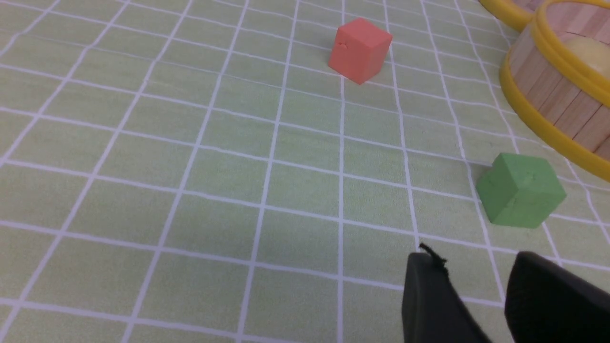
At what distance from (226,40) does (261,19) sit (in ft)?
0.19

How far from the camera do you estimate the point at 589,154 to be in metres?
0.35

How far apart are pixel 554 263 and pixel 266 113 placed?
215mm

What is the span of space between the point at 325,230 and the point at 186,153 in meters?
0.10

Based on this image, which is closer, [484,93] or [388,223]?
[388,223]

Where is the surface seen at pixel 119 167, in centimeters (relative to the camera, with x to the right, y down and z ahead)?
(-10.8, -0.5, 24.9)

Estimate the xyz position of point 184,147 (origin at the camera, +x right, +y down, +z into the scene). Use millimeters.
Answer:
(-77, -18, 270)

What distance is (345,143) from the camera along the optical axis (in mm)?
309

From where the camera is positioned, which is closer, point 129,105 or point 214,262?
point 214,262

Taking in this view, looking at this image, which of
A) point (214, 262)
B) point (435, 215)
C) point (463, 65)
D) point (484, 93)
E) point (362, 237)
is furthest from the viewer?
point (463, 65)

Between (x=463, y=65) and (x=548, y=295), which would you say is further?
(x=463, y=65)

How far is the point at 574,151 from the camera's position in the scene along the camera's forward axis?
35.3 cm

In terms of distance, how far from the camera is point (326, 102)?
33.8 cm

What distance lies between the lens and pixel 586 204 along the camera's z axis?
1.060 ft

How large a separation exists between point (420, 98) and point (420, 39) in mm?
113

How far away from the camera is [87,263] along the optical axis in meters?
0.20

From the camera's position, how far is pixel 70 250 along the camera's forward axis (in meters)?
0.21

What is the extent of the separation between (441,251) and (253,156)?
13.0 cm

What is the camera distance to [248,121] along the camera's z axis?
0.990 ft

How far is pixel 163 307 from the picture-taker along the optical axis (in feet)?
0.65

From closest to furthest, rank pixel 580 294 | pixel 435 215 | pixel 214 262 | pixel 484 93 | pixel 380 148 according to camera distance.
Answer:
pixel 580 294, pixel 214 262, pixel 435 215, pixel 380 148, pixel 484 93

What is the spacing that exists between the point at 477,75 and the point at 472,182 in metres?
0.16

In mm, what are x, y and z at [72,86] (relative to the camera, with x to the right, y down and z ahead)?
(-155, -59, 285)
